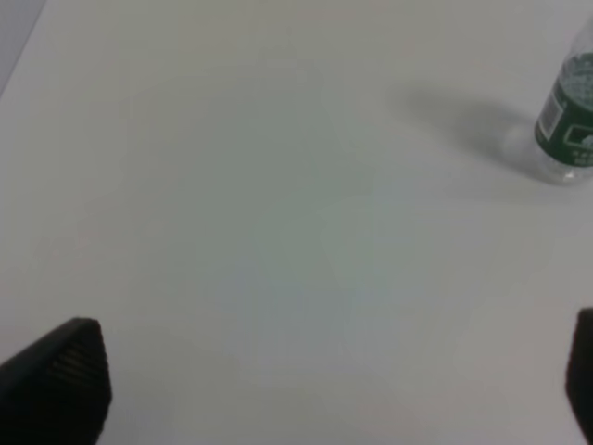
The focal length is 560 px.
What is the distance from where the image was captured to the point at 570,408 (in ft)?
1.013

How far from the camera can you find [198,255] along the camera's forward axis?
0.368m

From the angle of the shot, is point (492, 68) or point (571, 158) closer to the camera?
point (571, 158)

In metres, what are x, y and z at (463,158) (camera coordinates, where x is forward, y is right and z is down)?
(0.415, 0.119, -0.049)

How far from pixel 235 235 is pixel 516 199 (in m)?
0.196

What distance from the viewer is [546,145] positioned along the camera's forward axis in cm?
37.0

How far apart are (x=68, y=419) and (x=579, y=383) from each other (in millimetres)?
103

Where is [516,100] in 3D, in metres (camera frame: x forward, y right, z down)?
(0.445, 0.168, -0.097)

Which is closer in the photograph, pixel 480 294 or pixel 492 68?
pixel 480 294

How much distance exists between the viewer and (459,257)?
0.367 metres

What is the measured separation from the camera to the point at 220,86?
46.0cm

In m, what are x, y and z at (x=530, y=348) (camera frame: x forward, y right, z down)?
(0.329, 0.132, 0.072)

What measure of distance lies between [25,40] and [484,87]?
39.0 cm

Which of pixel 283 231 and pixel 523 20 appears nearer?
pixel 283 231

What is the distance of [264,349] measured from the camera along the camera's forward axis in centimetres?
32.8

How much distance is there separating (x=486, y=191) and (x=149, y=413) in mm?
263

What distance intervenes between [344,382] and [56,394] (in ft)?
0.758

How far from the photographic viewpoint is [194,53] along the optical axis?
48.3 cm

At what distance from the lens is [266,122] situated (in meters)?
0.437

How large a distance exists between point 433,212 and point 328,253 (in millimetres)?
80

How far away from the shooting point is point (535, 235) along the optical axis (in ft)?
1.235
